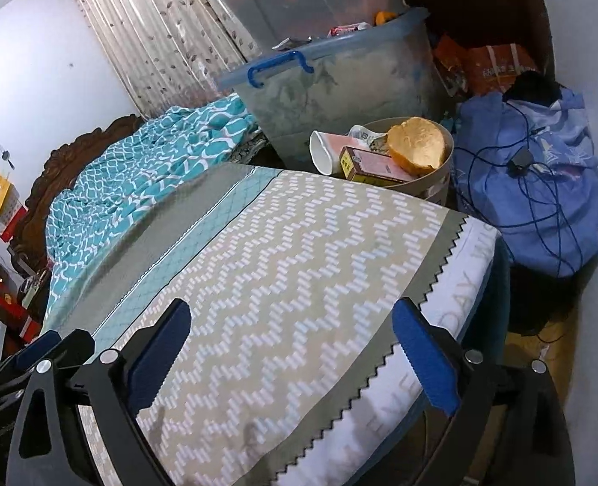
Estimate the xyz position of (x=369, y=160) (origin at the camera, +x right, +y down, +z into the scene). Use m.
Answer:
(0.098, -0.114, 0.349)

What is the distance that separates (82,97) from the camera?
5.036 ft

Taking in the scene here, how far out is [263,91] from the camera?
21.23 inches

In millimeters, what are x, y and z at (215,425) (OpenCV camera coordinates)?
(-70, 159, 182)

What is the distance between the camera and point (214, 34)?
42.42 inches

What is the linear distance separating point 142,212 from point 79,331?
0.60 meters

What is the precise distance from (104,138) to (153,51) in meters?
0.97

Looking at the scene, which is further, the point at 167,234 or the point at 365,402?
the point at 167,234

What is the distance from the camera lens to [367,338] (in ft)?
0.64

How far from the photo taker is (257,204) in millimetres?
397

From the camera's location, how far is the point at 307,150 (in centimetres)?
64.1

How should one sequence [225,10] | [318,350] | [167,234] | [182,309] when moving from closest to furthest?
[182,309] < [318,350] < [167,234] < [225,10]

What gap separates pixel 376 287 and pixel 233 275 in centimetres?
16.7

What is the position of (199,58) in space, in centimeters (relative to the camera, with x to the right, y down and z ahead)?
(-61.7, -115.2, 128.5)

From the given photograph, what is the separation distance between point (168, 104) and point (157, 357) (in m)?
2.28

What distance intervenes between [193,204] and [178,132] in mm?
1053

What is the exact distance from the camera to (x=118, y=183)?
4.559ft

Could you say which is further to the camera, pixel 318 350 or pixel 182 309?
pixel 318 350

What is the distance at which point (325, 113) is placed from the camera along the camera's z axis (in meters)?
0.51

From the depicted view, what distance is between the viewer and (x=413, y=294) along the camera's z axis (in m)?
0.20

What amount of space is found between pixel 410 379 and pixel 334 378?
0.188 feet

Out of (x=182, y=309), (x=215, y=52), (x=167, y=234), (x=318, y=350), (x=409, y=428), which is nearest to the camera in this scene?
(x=182, y=309)

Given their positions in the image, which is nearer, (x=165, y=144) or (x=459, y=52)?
(x=459, y=52)
